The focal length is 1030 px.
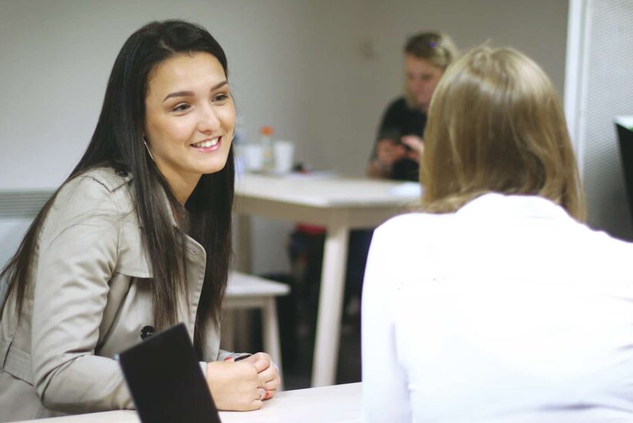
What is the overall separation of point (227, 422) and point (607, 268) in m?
0.66

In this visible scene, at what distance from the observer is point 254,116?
234 inches

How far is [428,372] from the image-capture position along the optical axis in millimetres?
1214

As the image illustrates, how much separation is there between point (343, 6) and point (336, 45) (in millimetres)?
246

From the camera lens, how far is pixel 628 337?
3.98 ft

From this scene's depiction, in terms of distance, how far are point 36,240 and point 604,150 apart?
3.54 m

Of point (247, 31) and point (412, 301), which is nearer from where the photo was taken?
point (412, 301)

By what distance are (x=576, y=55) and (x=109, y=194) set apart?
3.30m

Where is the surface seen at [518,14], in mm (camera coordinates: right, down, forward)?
(1090, -1063, 5533)

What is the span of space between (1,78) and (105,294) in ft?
11.6

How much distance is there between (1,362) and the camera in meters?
1.73

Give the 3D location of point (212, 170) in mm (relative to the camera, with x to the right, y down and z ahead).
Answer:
(-181, -72, 1797)

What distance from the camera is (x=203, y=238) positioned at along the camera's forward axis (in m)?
1.90

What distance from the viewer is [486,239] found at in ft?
4.09

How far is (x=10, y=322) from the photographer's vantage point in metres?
1.74

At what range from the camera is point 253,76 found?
5900 millimetres

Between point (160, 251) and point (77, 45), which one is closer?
point (160, 251)

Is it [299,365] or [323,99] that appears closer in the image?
[299,365]

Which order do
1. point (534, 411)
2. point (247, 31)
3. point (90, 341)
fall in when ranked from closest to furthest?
point (534, 411) < point (90, 341) < point (247, 31)

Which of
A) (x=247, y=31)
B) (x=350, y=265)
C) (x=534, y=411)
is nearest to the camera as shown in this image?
(x=534, y=411)

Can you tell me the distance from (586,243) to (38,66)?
4176mm

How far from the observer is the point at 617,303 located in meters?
1.22

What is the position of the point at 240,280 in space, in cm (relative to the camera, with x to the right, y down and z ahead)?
(-29, 26, 391)
